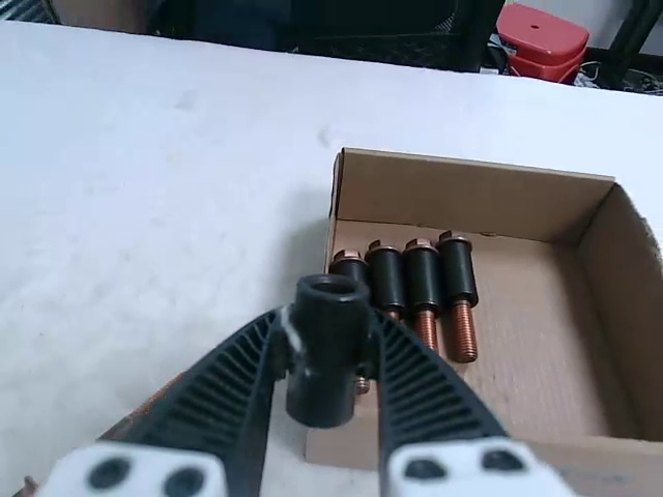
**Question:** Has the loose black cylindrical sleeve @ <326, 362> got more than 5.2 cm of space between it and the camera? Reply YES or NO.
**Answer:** YES

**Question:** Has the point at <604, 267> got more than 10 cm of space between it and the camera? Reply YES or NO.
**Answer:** YES

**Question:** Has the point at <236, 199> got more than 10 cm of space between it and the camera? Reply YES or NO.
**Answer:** YES

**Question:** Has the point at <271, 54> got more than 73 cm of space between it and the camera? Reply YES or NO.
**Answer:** NO

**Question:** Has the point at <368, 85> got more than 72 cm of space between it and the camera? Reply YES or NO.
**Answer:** NO

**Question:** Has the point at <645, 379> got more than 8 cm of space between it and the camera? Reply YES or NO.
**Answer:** YES

